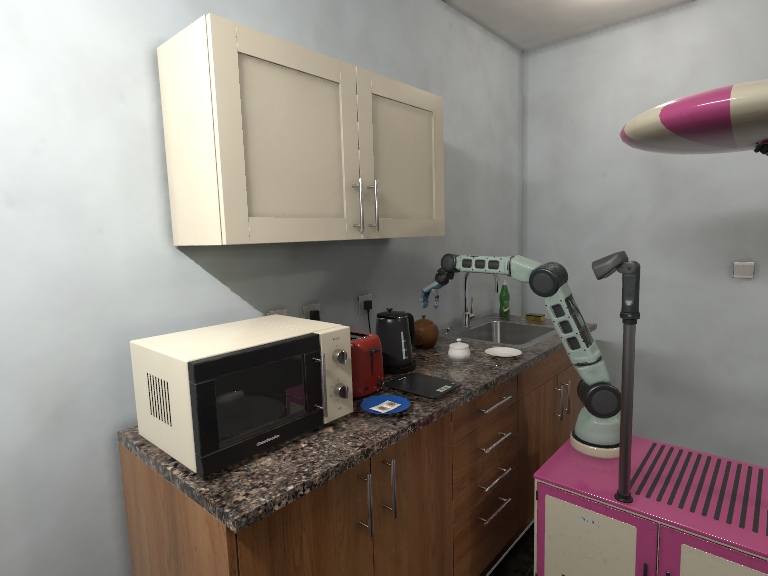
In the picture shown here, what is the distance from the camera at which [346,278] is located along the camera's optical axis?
1896 mm

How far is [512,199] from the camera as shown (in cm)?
300.0

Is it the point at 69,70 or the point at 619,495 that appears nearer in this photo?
the point at 69,70

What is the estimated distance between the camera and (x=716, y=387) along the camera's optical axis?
2489 millimetres

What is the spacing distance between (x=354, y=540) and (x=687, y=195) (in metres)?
2.47

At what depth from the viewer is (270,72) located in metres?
1.23

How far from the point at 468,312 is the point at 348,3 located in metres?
1.57

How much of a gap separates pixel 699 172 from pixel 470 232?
1.25 meters

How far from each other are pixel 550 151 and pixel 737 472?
82.32 inches

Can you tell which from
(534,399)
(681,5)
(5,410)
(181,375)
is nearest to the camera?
(181,375)

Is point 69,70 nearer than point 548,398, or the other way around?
point 69,70

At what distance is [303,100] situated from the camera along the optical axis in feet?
4.33

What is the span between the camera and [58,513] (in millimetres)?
1169

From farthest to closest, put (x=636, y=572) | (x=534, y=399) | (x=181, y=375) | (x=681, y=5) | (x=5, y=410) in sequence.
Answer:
(x=681, y=5) → (x=534, y=399) → (x=636, y=572) → (x=5, y=410) → (x=181, y=375)

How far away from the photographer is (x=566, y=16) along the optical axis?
8.197ft

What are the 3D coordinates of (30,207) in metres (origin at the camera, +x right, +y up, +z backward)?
(-0.854, 0.194, -1.090)

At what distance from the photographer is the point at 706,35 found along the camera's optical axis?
2351 mm

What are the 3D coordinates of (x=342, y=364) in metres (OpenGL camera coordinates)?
(-0.117, -0.215, -1.269)

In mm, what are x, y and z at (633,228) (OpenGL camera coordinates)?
(1478, 352, -2673)

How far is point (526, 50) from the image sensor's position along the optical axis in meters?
2.96

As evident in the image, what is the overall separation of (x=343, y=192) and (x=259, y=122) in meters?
0.34

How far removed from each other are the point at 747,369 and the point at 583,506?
1.64 meters

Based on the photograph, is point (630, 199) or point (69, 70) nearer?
point (69, 70)
